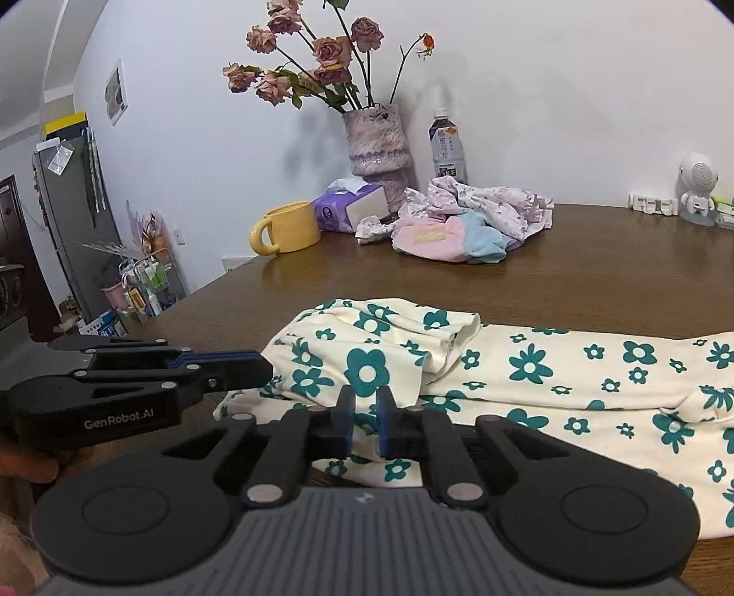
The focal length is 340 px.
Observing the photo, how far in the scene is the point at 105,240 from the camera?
2.001m

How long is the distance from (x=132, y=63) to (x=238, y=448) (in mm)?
2066

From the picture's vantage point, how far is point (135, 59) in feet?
3.607

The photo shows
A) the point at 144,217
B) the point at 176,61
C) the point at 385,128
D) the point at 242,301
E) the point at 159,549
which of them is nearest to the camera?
the point at 159,549

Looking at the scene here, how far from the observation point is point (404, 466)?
6.23 inches

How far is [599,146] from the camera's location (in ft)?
1.637

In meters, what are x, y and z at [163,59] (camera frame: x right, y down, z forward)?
(-0.884, -1.097, 0.995)

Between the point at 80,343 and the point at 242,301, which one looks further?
the point at 242,301

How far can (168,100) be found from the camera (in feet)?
3.604

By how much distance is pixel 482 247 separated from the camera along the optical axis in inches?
14.95

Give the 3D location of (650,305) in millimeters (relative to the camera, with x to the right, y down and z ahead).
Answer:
(265, -5, 239)

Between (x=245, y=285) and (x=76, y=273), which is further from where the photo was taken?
(x=76, y=273)

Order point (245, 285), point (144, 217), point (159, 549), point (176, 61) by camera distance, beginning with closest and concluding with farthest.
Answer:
point (159, 549) → point (245, 285) → point (176, 61) → point (144, 217)

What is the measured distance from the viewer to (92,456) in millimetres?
202

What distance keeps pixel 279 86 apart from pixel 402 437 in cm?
68.7

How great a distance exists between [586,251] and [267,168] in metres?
0.940

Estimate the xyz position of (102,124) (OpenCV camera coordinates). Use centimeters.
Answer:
(-179.9, -127.4, 156.2)

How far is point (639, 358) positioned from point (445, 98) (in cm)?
66.5

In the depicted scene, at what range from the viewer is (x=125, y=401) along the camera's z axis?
0.111 m

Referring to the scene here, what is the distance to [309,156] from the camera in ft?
2.935

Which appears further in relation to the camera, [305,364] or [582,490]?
[305,364]

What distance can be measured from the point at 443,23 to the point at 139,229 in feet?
6.494

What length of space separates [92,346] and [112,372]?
55 millimetres
